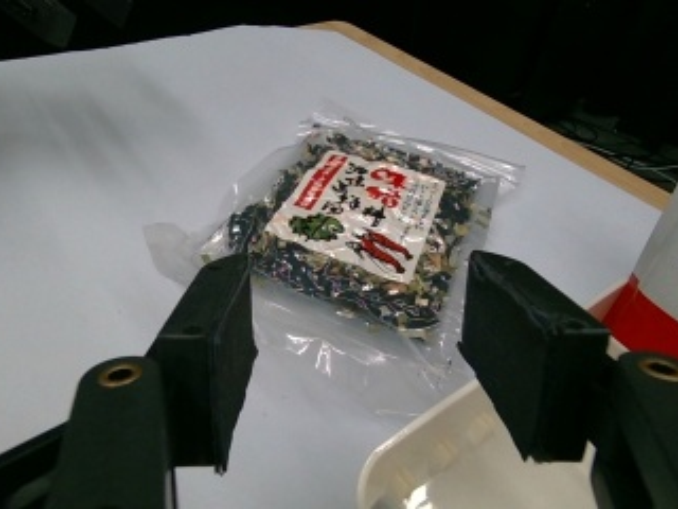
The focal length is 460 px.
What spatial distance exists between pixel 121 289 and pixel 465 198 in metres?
0.250

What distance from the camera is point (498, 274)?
0.090 metres

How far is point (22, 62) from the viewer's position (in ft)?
1.541

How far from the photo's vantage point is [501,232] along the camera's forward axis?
0.351m

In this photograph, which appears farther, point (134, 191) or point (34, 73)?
point (34, 73)

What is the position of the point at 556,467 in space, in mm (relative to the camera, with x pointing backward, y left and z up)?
(-223, -103, -102)

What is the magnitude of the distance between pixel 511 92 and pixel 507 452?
1592 mm

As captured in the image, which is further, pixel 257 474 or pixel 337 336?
pixel 337 336

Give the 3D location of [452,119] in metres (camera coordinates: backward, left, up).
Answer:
(-0.472, -0.114, 0.136)

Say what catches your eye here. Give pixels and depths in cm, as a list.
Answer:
- white tray [443,454]: 21.0 cm

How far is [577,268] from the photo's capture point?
0.331 meters

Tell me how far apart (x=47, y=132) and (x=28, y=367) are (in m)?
0.240

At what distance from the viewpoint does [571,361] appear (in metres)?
0.071

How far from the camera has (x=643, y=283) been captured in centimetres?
22.9

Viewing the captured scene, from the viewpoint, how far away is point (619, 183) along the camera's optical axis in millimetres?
436

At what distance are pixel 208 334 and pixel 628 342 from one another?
0.767 ft

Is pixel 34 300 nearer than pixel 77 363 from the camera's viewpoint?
No

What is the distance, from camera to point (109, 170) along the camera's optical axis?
1.169ft
